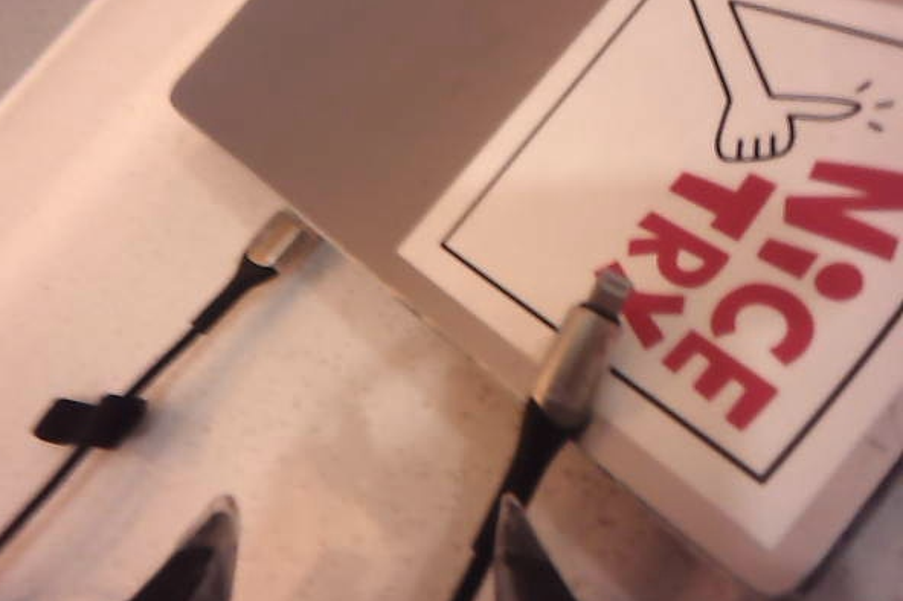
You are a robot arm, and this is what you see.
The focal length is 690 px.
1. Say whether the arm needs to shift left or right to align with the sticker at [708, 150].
Right
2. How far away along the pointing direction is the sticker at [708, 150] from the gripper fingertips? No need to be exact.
2 in
